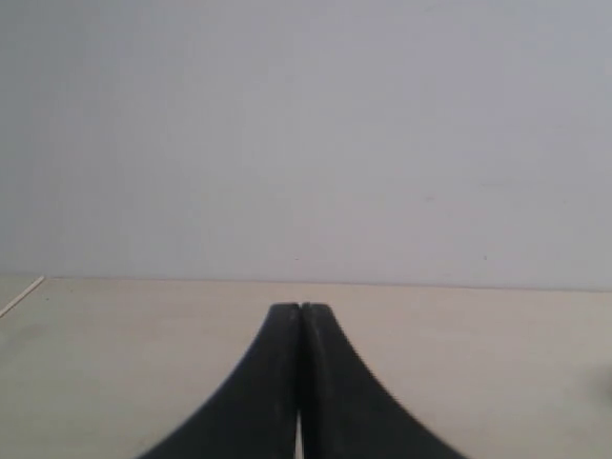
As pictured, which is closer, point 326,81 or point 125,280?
point 326,81

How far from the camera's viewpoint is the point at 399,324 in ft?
2.00

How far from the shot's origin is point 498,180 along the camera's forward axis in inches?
25.03

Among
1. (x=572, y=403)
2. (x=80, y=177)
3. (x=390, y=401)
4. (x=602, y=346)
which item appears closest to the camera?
(x=390, y=401)

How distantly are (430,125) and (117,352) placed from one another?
0.43 metres

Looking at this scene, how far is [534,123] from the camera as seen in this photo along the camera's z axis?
1.984 ft

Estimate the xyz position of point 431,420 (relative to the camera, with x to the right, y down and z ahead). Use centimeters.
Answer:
(10.8, 16.4, 46.1)

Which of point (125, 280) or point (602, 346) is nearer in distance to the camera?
point (602, 346)

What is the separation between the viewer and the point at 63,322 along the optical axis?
23.93 inches

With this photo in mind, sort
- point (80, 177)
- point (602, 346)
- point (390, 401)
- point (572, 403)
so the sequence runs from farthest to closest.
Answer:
1. point (80, 177)
2. point (602, 346)
3. point (572, 403)
4. point (390, 401)

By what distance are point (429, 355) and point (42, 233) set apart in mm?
519

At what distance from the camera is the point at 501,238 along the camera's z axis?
668mm

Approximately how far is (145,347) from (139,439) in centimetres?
13.6

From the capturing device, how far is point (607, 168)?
623 mm

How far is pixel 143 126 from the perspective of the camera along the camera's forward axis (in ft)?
2.06

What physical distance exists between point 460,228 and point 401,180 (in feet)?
0.33

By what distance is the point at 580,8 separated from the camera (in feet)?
1.80

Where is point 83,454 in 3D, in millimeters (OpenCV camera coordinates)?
(-176, 177, 421)

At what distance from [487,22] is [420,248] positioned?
28.2 cm

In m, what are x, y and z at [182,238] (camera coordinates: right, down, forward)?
(-0.165, 0.012, 0.690)

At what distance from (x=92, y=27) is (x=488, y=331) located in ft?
1.86

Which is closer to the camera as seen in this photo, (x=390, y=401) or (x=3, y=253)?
(x=390, y=401)

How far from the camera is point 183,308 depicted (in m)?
0.64
